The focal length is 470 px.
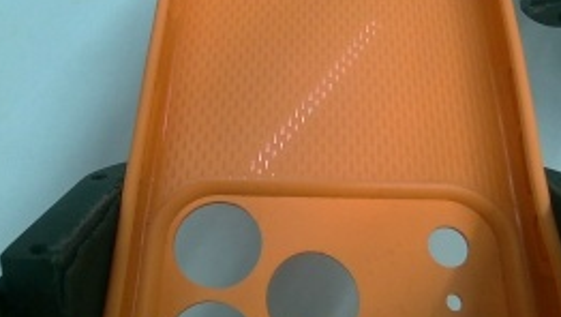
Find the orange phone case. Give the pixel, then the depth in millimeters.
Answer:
[330, 116], 92 millimeters

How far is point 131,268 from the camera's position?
0.259 feet

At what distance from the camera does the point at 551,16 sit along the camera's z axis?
0.146 m

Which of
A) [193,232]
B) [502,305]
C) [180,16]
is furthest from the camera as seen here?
[193,232]

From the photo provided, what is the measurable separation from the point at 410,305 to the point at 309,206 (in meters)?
0.024

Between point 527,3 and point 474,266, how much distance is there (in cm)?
10.8

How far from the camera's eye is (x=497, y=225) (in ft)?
0.276

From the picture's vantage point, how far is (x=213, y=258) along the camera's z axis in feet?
0.540

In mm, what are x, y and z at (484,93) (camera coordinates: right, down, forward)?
(42, -14, 96)

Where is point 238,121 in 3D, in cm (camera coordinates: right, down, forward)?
(-0.8, -0.7, 9.2)

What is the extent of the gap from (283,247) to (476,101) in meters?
0.050

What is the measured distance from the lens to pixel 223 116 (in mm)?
92

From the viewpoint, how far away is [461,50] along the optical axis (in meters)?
0.099

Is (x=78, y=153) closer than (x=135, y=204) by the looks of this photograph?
No

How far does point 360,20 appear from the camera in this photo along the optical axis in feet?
0.336

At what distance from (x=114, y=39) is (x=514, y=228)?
166mm

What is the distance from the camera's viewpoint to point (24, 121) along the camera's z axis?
0.180m

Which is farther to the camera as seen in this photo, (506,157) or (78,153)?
(78,153)
